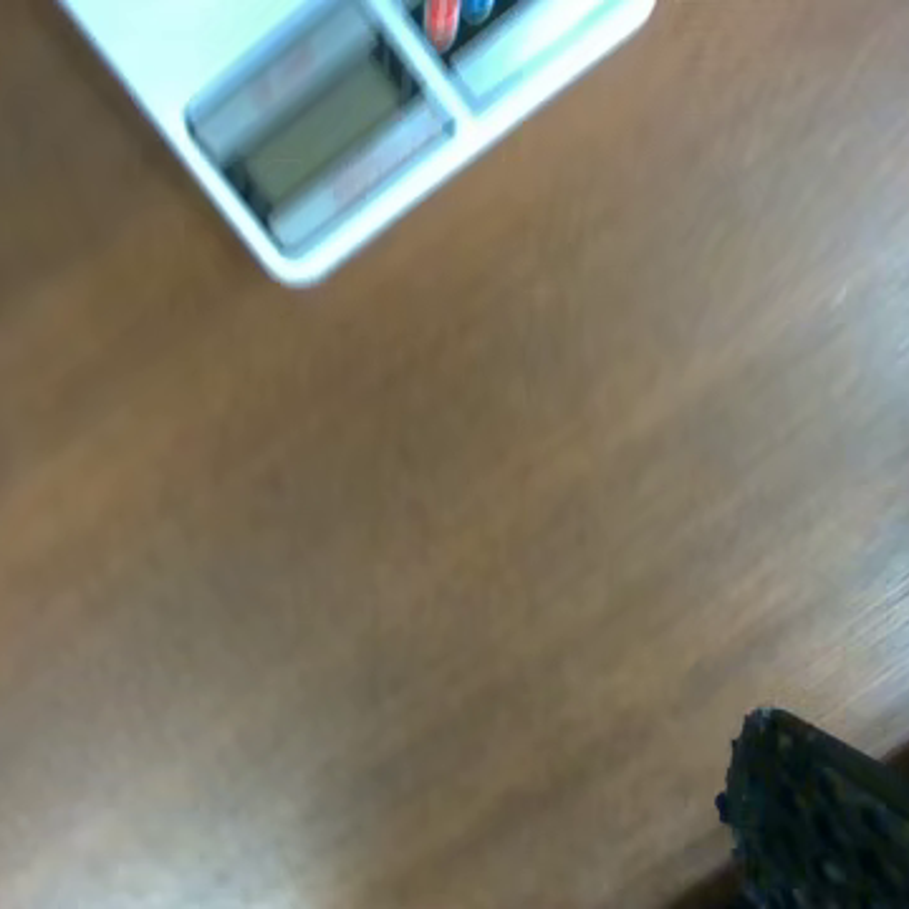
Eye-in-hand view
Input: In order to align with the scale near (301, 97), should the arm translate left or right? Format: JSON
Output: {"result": "left"}
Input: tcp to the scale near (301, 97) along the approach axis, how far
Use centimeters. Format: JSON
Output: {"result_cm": 20.7}
